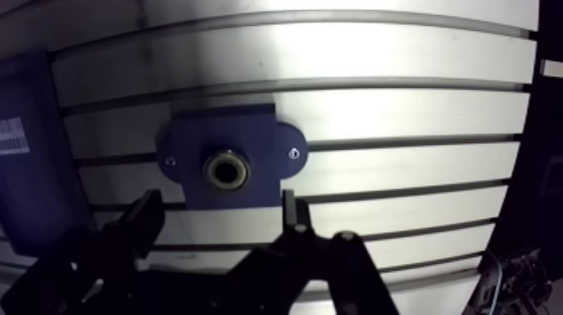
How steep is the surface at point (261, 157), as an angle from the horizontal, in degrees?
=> ~2 deg
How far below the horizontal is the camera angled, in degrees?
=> ~63 deg
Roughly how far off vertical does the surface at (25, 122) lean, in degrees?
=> ~89 deg
